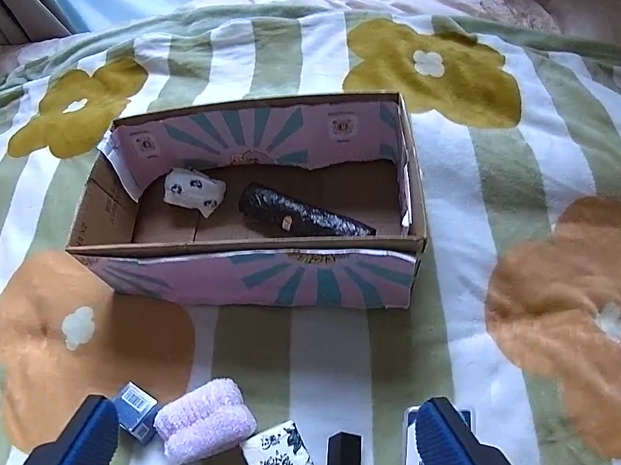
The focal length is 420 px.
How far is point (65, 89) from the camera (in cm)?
61.3
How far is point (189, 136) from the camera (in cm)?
42.4
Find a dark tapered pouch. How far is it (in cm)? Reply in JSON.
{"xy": [304, 220], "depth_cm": 39.3}
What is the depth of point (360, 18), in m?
0.547
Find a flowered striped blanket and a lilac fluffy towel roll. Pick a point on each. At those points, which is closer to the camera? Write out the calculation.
Flowered striped blanket: pixel (573, 162), depth ≈ 36.4 cm
Lilac fluffy towel roll: pixel (203, 427), depth ≈ 30.7 cm
Comparison: 30.7 < 36.4
Closer to the camera: lilac fluffy towel roll
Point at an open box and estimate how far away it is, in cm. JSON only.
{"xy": [263, 287], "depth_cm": 35.7}
